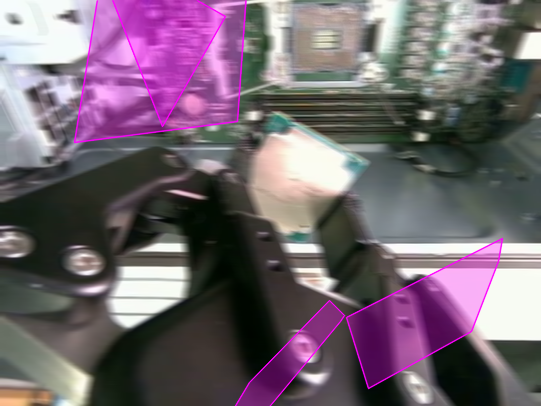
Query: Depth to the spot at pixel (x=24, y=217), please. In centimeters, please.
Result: The distance from the camera to the spot at pixel (x=24, y=217) is 6 cm.
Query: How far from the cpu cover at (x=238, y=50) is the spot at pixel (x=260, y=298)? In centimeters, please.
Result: A string stretched from the spot at pixel (x=260, y=298) to the cpu cover at (x=238, y=50) would measure 25 cm.
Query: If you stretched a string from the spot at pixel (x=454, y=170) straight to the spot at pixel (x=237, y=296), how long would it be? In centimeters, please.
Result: The distance from the spot at pixel (x=454, y=170) to the spot at pixel (x=237, y=296) is 26 cm.
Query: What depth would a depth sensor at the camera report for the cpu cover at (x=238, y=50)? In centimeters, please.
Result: The picture puts the cpu cover at (x=238, y=50) at a depth of 27 cm.
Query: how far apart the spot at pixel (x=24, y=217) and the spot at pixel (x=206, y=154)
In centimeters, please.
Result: Measured in 3D, the distance from the spot at pixel (x=24, y=217) to the spot at pixel (x=206, y=154) is 25 cm.
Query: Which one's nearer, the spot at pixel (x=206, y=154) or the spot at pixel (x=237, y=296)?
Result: Of the spot at pixel (x=206, y=154) and the spot at pixel (x=237, y=296), the camera is closer to the spot at pixel (x=237, y=296).
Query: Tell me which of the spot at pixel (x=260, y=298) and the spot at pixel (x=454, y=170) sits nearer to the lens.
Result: Looking at the spot at pixel (x=260, y=298) and the spot at pixel (x=454, y=170), what sits nearer the lens is the spot at pixel (x=260, y=298).
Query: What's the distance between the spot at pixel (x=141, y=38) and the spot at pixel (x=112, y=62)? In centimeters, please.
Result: The 3D distance between the spot at pixel (x=141, y=38) and the spot at pixel (x=112, y=62) comes to 4 cm.
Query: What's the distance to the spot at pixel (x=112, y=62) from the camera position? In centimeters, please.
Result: The z-distance from the camera to the spot at pixel (x=112, y=62) is 29 cm.
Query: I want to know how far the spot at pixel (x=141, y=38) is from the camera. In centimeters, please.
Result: The picture puts the spot at pixel (x=141, y=38) at a depth of 28 cm.
